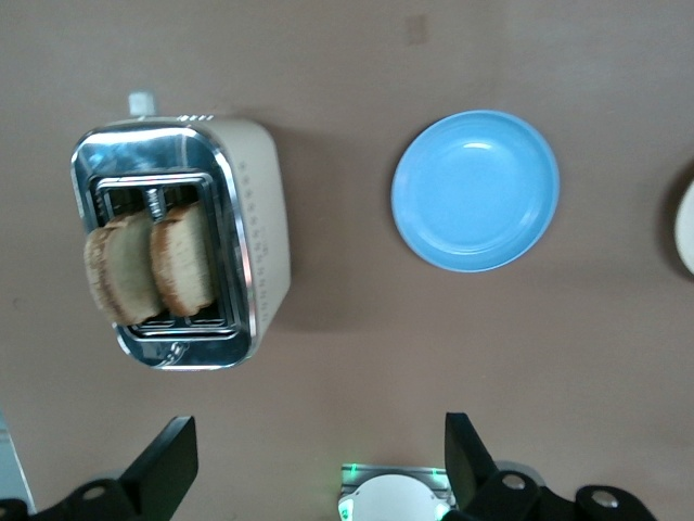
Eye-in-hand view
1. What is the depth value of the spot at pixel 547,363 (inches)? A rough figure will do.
Maybe 24 in.
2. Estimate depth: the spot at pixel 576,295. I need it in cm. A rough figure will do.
Its depth is about 57 cm.
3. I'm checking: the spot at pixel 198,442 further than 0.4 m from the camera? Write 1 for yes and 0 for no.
1
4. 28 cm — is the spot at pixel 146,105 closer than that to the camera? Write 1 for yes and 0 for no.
0
